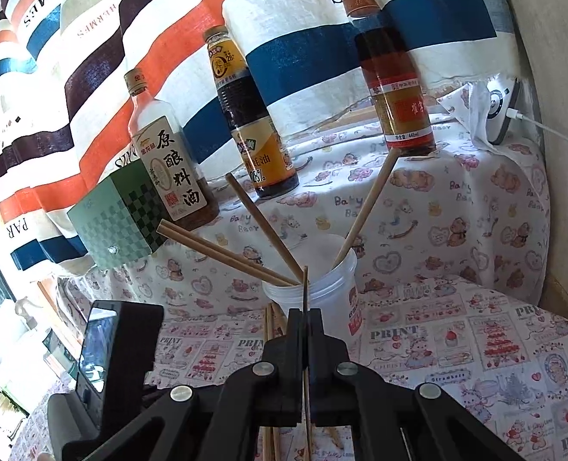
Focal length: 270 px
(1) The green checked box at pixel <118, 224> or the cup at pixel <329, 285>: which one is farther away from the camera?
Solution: green checked box
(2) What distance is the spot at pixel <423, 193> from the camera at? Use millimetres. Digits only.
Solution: 259
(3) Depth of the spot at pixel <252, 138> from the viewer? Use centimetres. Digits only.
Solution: 30.6
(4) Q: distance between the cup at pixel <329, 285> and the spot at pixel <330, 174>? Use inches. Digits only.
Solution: 6.3
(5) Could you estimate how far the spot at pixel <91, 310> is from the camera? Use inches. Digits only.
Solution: 6.1
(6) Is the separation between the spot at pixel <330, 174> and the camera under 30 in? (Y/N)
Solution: Y
